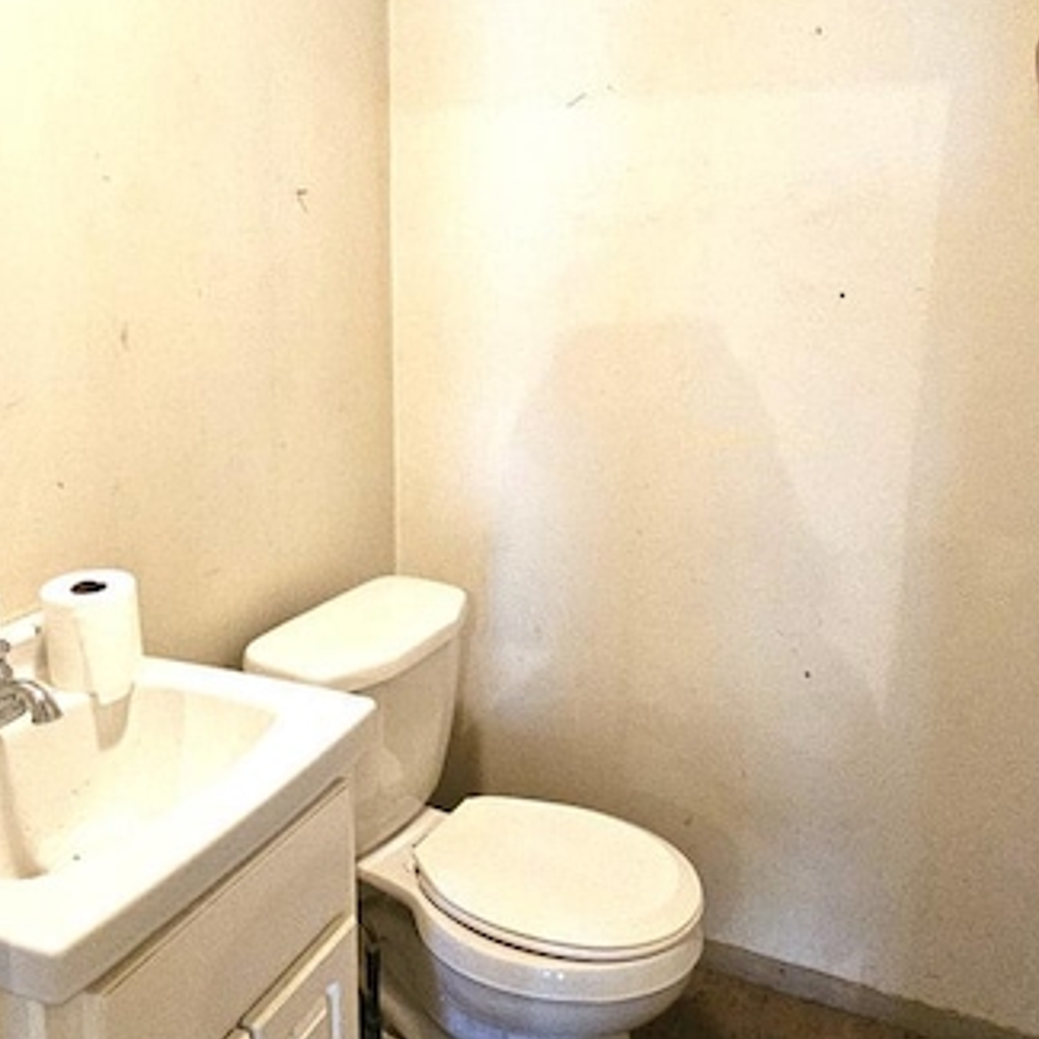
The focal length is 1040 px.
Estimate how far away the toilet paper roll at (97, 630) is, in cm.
112.6
